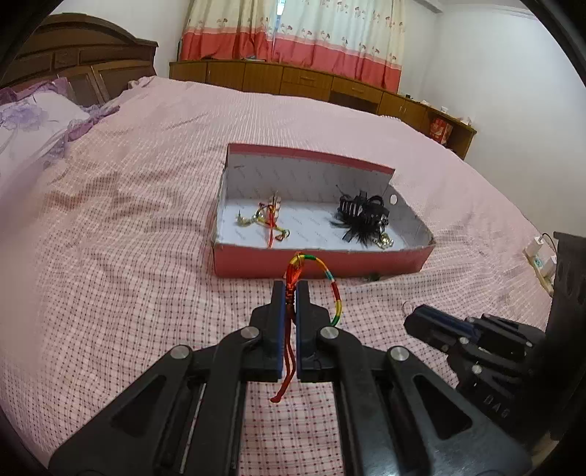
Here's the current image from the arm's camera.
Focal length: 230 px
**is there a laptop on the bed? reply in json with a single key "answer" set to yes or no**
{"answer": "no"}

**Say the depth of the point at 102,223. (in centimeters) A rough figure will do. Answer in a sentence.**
I'd say 23 cm.

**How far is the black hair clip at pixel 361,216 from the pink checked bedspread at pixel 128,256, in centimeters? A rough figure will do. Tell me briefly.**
About 31 cm.

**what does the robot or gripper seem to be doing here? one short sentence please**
it seems to be moving small accessories, like a colorful beaded band, into or out of an open box on a bed.

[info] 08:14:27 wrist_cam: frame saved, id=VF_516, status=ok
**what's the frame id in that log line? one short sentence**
the frame id is VF_516.

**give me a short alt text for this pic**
gripper over a bed with an open box of accessories

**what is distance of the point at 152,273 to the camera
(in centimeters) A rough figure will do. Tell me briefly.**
Looks like 19 cm.

